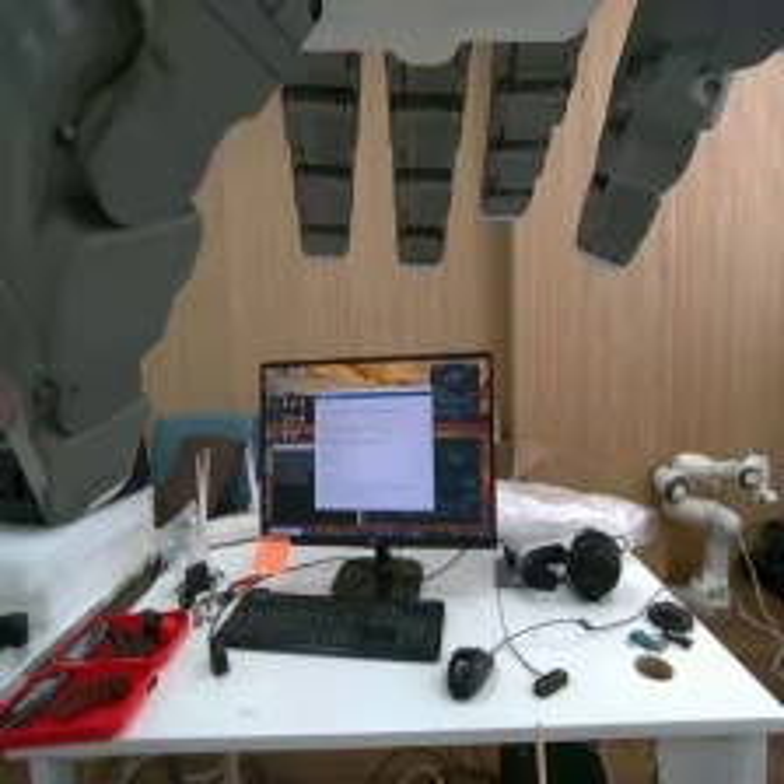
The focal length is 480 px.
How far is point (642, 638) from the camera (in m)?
0.868
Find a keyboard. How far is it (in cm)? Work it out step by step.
Position in the image: (334, 628)
Edge pixels: (230, 619), (443, 632)
Size in the image = √((443 − 230)² + (632 − 619)²) = 213 px
Actual size ≈ 42.5 cm
Depth = focal length × actual size / size in the image = 480 × 42.5 / 213 = 95.8 cm
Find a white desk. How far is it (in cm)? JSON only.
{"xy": [523, 705], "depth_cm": 74.1}
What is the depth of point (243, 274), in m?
2.652
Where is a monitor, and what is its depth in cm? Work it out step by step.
Position in the image: (376, 456)
Edge pixels: (262, 471), (490, 465)
Size in the image = √((490 − 262)² + (471 − 465)²) = 228 px
Actual size ≈ 51.4 cm
Depth = focal length × actual size / size in the image = 480 × 51.4 / 228 = 108.2 cm
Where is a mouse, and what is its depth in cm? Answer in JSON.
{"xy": [470, 673], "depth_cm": 76.7}
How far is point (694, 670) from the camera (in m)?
0.790
